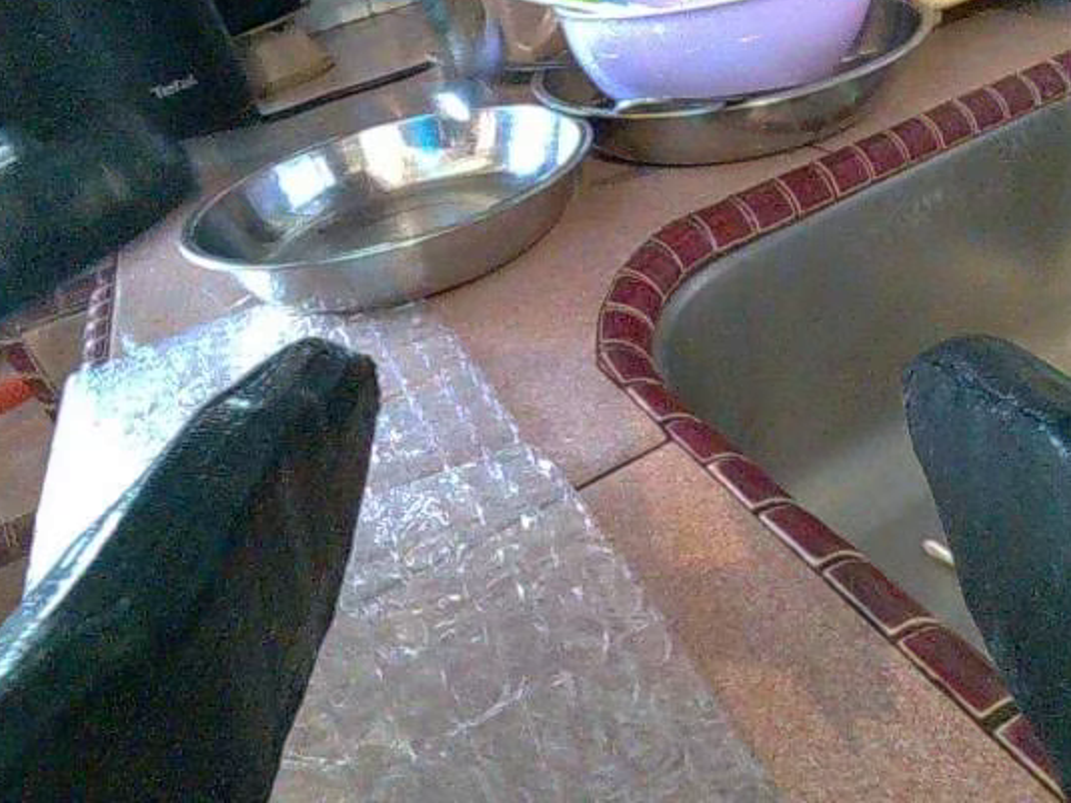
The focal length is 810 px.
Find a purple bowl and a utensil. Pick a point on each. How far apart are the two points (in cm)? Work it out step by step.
Purple bowl: pixel (767, 11), depth ≈ 30.0 cm
Utensil: pixel (403, 211), depth ≈ 35.6 cm
Gap in the image plane ≈ 16.3 cm
Depth gap = 35.6 - 30.0 = 5.6 cm
Distance = sqrt(gap in the image plane^2 + depth gap^2) = sqrt(16.3^2 + 5.6^2) = 17.2 cm
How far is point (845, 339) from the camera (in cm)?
33.3
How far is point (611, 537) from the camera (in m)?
0.169
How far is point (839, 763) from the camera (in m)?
0.121
